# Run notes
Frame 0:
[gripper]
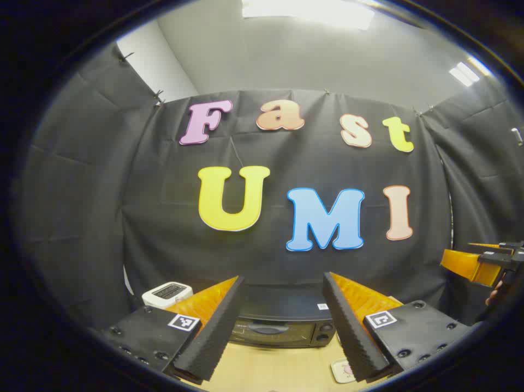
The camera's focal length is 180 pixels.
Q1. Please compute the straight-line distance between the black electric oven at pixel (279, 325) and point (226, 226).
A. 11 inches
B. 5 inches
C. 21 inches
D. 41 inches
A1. C

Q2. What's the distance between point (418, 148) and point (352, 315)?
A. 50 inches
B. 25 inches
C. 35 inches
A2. A

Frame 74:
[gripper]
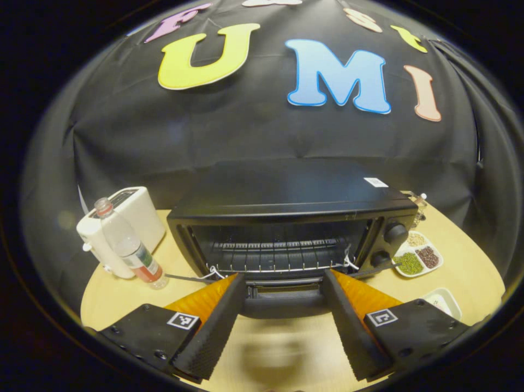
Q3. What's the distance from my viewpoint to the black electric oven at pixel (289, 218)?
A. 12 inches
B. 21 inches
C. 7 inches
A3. C

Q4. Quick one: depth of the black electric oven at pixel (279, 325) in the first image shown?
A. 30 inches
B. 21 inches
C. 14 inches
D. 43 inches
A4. C

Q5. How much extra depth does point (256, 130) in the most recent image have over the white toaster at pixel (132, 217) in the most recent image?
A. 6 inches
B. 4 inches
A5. A

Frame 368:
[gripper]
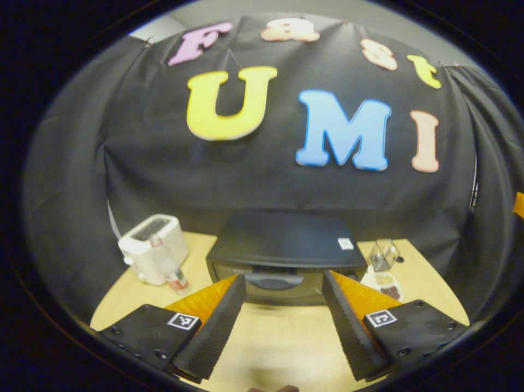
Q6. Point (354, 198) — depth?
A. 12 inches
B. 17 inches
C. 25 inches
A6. C

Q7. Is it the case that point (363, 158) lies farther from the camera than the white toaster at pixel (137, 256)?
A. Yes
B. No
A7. A

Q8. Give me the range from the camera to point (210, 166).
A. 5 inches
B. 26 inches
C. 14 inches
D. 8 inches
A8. B

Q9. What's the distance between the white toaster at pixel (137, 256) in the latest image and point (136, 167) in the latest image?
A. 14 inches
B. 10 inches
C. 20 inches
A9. C

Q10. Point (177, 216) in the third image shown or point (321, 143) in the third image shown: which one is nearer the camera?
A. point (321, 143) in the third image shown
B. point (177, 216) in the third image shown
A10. A

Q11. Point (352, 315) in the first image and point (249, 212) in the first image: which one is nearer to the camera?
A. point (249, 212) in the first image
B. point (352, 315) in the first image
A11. B

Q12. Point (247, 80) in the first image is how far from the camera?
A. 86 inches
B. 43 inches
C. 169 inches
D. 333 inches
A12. A

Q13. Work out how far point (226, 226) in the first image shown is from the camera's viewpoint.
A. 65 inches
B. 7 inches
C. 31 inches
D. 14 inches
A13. C

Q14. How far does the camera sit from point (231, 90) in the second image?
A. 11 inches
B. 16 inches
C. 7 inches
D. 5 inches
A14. B

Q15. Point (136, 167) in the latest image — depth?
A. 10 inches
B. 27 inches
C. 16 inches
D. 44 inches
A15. B

